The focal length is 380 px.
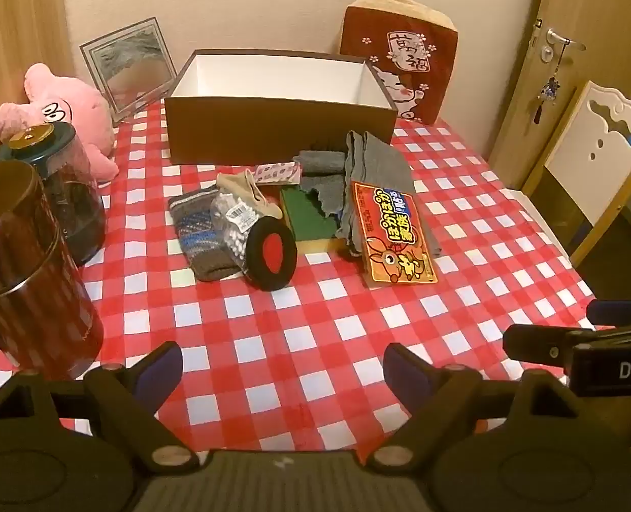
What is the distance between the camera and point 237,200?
1.457 feet

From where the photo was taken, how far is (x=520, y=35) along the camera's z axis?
3.055ft

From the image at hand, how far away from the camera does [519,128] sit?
1.08 meters

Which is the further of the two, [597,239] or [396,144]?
[597,239]

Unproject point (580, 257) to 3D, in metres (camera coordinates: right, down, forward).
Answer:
(0.865, 0.004, 1.008)

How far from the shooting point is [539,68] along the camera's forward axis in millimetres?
904

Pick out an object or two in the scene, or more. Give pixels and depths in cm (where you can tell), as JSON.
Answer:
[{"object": "cat", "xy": [398, 92]}, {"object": "orange packet", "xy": [390, 233], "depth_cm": 46.0}, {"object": "open brown box", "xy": [279, 132], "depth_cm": 53.2}, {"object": "beige sock", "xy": [243, 189]}, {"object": "dark red canister", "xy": [9, 267], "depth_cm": 20.1}, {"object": "pink plush toy", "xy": [71, 116]}]

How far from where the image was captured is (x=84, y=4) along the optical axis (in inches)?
22.40

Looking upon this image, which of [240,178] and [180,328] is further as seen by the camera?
[240,178]

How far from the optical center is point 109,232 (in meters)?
0.44

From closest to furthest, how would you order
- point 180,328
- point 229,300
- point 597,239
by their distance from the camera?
point 180,328 → point 229,300 → point 597,239

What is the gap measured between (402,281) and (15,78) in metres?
0.61

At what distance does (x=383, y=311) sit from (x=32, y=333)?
0.35m

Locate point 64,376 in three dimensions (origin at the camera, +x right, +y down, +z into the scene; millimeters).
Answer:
(-235, 116, 288)

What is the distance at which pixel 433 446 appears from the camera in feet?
0.21

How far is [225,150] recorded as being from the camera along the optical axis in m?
0.55

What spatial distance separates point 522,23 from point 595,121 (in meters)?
0.39

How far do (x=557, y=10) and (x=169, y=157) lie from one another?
3.678 ft
